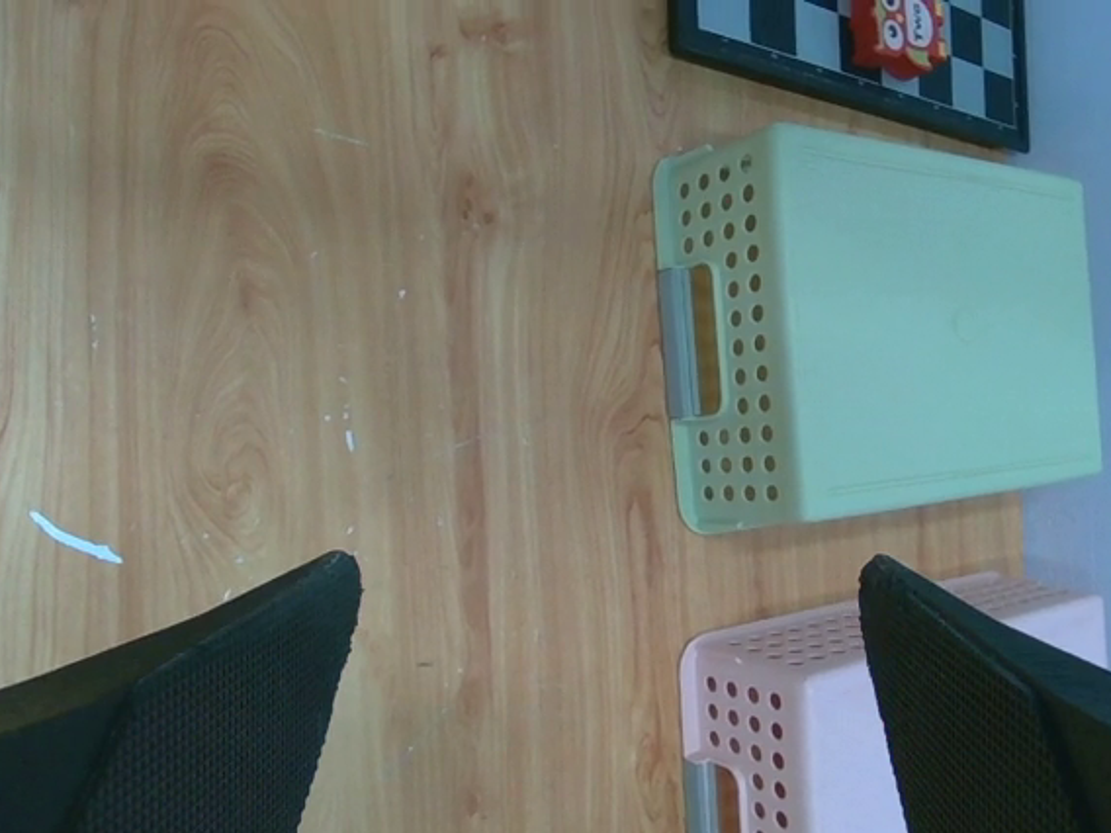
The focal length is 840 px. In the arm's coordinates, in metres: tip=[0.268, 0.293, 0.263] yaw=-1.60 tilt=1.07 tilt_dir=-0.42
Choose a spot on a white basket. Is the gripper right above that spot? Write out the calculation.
White basket: at (783, 724)
Going straight down, the gripper lands at: (292, 549)
Offset right in the picture ≈ 0.214 m
Offset up in the picture ≈ -0.084 m
Picture right, in the arm's axes = (cos(yaw), sin(yaw)) = (cos(-1.60), sin(-1.60)) = (-0.029, -1.000)
Picture up, in the arm's axes = (-sin(yaw), cos(yaw)) = (1.000, -0.029)
Move = offset right × picture right + offset up × picture up = 0.214 × (-0.029, -1.000) + (-0.084) × (1.000, -0.029) = (-0.090, -0.212) m
Target = tip + move = (0.268, 0.293) + (-0.090, -0.212) = (0.178, 0.081) m
Distance to move = √((-0.090)² + (-0.212)²) = 0.230 m
Lined up (within 0.02 m)? 0.230 ≥ 0.02, so no
